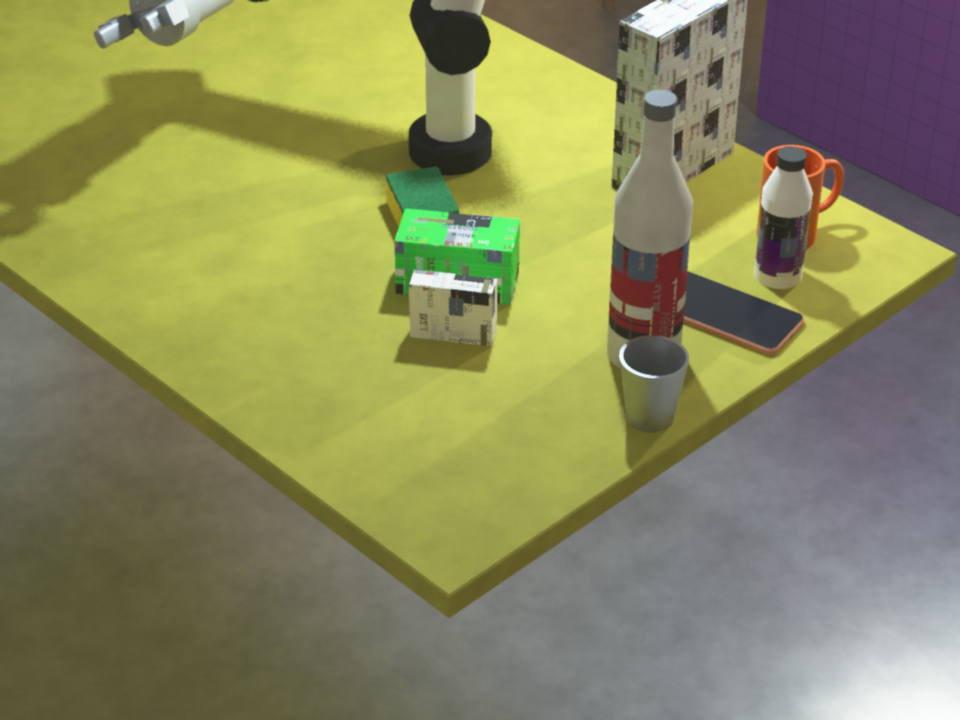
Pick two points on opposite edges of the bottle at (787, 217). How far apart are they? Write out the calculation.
Actual span ≈ 5.1 cm
Edge pixels: (760, 214), (808, 220)
Span in the image = √((808 − 760)² + (220 − 214)²) = 48 px
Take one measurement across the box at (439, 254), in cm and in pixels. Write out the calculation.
Actual span ≈ 12.9 cm
Edge pixels: (395, 251), (518, 262)
Span in the image = √((518 − 395)² + (262 − 251)²) = 123 px
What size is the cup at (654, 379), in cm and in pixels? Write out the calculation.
Actual span ≈ 9.4 cm
Edge pixels: (654, 336), (654, 432)
Span in the image = 432 − 336 = 96 px
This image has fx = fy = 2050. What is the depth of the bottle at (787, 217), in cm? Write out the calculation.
Distance = focal length × actual span ÷ span in the image = 2050 × 5.1 ÷ 48 = 217.8 cm
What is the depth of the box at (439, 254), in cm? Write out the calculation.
Distance = focal length × actual span ÷ span in the image = 2050 × 12.9 ÷ 123 = 215.0 cm
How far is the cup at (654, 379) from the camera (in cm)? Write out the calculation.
Distance = focal length × actual span ÷ span in the image = 2050 × 9.4 ÷ 96 = 200.7 cm
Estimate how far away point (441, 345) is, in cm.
211.5
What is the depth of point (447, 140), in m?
2.359
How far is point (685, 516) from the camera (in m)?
2.963
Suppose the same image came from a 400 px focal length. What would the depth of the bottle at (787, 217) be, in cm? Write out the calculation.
Distance = focal length × actual span ÷ span in the image = 400 × 5.1 ÷ 48 = 42.5 cm
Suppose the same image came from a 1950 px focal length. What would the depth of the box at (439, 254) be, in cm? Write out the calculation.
Distance = focal length × actual span ÷ span in the image = 1950 × 12.9 ÷ 123 = 204.5 cm
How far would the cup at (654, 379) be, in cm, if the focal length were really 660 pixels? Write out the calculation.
Distance = focal length × actual span ÷ span in the image = 660 × 9.4 ÷ 96 = 64.6 cm
